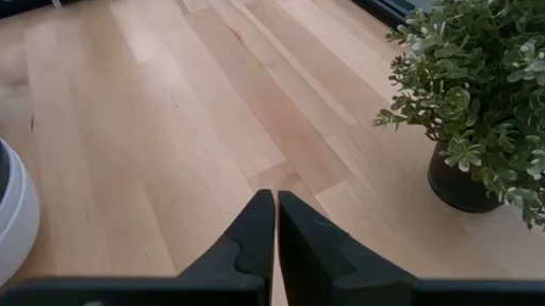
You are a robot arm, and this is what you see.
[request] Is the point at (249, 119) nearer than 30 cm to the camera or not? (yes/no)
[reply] No
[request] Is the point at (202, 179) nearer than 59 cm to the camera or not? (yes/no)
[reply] Yes
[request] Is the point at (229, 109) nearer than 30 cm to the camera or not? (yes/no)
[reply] No
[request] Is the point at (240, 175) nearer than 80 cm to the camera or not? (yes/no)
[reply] Yes
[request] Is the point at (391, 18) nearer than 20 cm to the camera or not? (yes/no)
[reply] No
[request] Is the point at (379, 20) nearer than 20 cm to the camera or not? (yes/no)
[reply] No
